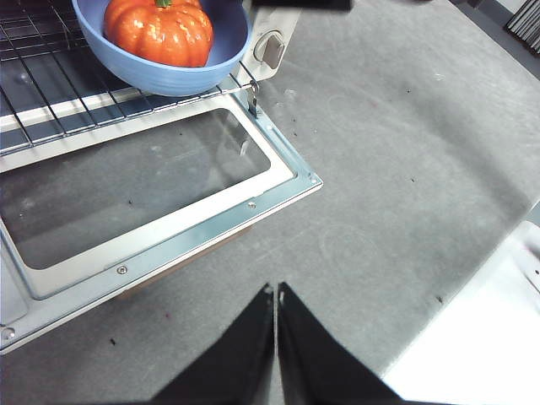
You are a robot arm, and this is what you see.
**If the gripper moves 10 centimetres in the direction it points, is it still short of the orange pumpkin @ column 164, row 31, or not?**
yes

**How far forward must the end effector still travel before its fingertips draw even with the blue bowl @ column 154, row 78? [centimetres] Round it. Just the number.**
19

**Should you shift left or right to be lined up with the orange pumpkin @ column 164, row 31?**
left

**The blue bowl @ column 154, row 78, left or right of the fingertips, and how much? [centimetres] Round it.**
left: 9

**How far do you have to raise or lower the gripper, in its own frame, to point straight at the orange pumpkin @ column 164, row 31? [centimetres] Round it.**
up: 9

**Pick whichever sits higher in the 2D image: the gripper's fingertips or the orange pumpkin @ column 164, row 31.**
the orange pumpkin @ column 164, row 31

